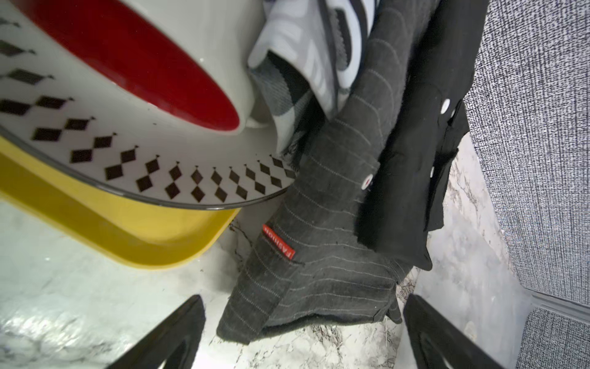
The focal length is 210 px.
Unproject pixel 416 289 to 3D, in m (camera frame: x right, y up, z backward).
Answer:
(0.171, -0.141, -0.304)

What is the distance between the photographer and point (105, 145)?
3.80 inches

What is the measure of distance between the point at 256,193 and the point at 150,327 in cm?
10.3

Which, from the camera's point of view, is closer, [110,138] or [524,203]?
[110,138]

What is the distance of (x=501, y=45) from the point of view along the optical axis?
0.322 meters

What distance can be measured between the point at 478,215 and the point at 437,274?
0.595 feet

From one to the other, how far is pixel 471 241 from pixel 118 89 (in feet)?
1.802

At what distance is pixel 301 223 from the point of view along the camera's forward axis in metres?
0.109

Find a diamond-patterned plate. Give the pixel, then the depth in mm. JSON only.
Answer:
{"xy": [191, 178], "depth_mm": 116}

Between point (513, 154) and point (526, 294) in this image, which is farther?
point (526, 294)

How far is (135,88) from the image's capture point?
109mm

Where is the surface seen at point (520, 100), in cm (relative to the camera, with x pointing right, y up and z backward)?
(38.6, 14.4, -36.2)

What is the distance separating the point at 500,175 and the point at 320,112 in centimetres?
57.6

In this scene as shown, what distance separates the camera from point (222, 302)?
15.2cm

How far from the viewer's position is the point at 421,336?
0.081m

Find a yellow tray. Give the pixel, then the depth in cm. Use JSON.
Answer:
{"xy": [144, 236], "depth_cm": 12.4}

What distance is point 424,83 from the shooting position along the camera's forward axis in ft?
0.475

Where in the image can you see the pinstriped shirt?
(319,271)

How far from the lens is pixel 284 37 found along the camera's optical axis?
7.0 centimetres

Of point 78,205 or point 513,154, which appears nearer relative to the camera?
point 78,205
